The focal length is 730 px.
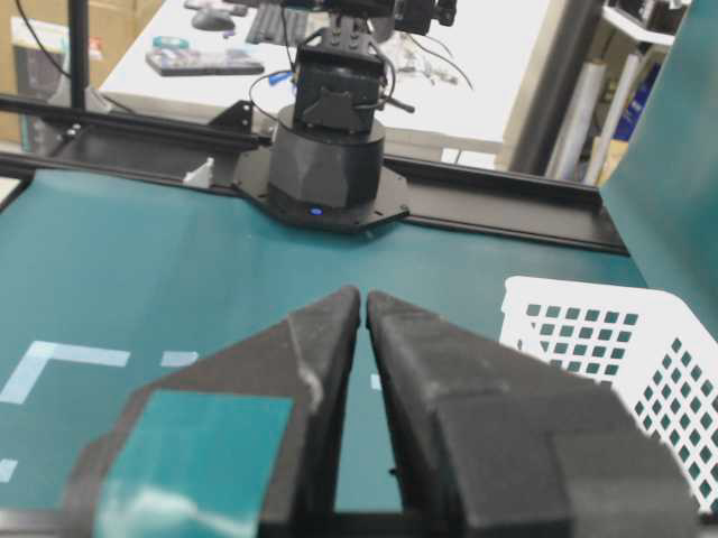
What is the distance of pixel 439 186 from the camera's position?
954 millimetres

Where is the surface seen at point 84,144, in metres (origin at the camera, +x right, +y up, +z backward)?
(-0.328, 0.165, -0.884)

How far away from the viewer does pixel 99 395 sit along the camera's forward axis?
526 mm

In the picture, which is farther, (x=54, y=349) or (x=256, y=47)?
(x=256, y=47)

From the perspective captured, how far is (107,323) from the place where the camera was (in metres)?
0.60

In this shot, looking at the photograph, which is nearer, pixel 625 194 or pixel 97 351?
pixel 97 351

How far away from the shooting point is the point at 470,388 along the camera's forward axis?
0.302 feet

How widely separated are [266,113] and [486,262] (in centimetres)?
42.3

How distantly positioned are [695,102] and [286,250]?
0.47 metres

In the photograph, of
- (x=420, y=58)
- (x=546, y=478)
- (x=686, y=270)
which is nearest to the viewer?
(x=546, y=478)

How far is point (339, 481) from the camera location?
1.628ft

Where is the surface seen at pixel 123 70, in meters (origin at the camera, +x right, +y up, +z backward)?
(-0.406, 0.369, -1.281)

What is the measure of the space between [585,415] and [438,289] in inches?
25.62

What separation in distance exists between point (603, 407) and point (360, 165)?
716mm

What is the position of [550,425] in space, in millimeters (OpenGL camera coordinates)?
(22, -16, -81)

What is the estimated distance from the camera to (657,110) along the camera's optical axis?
33.80 inches

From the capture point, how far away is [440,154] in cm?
131.4

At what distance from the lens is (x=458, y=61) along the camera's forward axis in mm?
1720

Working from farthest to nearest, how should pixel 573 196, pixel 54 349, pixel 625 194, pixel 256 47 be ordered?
pixel 256 47, pixel 573 196, pixel 625 194, pixel 54 349

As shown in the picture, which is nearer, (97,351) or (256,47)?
(97,351)

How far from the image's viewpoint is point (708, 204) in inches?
28.81

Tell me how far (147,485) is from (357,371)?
20.64 inches

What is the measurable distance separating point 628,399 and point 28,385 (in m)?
0.52
